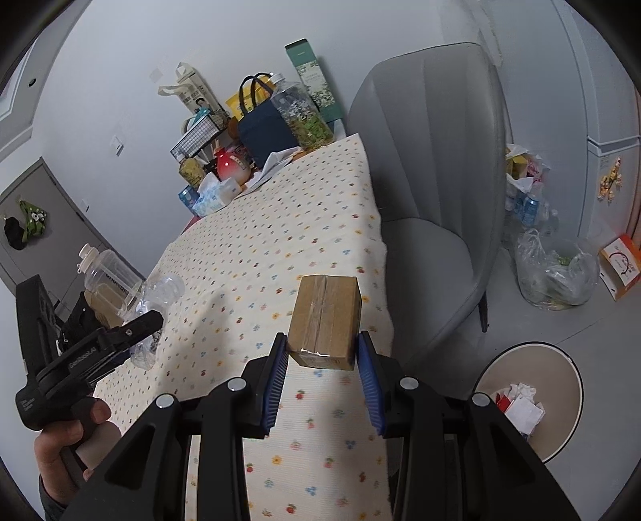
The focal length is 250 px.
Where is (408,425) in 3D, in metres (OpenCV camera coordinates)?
(0.027, 0.047, 0.063)

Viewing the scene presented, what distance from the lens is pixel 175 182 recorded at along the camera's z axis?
3.482 ft

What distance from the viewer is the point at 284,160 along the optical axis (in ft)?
2.083

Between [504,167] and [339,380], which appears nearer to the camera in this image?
[339,380]

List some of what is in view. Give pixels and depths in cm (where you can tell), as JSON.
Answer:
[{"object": "round bin", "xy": [533, 401]}, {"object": "small taped cardboard box", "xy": [327, 321], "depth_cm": 12.3}, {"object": "grey chair", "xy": [433, 180], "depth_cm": 54.5}]

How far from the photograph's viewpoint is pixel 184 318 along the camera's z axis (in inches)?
13.11

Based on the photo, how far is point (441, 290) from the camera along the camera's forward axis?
0.488 meters

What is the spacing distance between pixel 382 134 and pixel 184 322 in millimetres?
627

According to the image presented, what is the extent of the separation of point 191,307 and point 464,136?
0.569 metres

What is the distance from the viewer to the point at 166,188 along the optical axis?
42.94 inches

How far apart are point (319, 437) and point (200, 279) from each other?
34.4 cm

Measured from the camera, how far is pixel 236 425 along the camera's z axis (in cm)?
6.0

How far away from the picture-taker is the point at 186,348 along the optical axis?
0.278 metres

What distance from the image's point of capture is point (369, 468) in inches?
4.95

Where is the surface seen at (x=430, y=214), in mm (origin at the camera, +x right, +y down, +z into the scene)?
(307, -169, 626)

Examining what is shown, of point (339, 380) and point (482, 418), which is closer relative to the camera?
point (482, 418)

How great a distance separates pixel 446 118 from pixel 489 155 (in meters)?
0.173

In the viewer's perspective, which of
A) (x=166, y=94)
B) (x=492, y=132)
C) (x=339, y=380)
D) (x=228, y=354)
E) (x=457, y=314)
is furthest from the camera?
(x=166, y=94)
